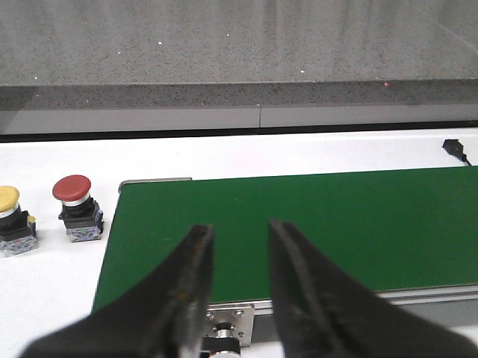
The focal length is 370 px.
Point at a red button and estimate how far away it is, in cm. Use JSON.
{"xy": [70, 188], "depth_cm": 39.1}
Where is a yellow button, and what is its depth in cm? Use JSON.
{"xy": [9, 193], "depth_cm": 38.4}
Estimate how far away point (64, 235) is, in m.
0.437
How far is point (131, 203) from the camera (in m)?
0.380
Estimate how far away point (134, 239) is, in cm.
34.3
